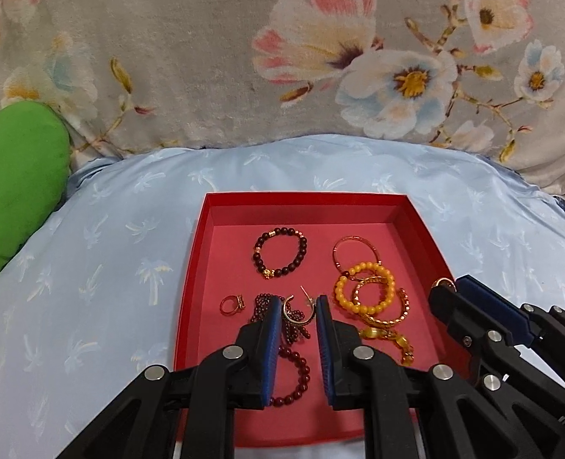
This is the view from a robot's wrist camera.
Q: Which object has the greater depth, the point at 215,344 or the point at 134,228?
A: point at 134,228
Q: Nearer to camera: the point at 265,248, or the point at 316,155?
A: point at 265,248
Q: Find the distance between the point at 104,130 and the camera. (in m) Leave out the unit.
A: 0.382
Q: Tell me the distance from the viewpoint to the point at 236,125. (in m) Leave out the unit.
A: 0.424
